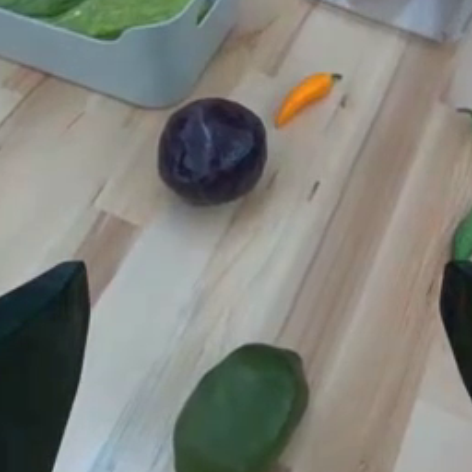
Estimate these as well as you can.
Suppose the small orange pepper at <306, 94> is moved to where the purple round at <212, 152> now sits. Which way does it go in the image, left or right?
left
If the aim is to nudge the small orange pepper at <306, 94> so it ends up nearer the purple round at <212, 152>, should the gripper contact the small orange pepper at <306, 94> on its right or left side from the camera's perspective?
right
